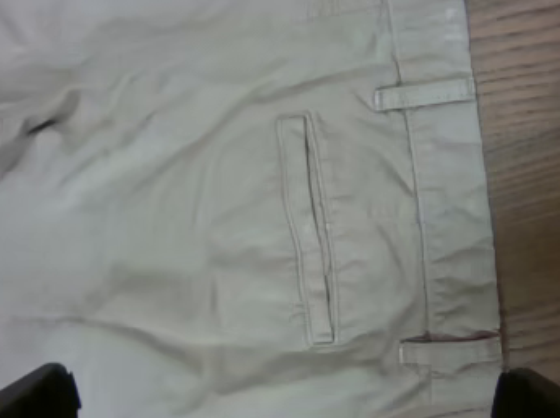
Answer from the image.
Query: right shift needed to reach the cloth near x=176, y=214? (yes/no)
Result: No
Query: how much further forward from the gripper tips to the cloth near x=176, y=214
In m, please. Leave out the unit.
Result: 0.257
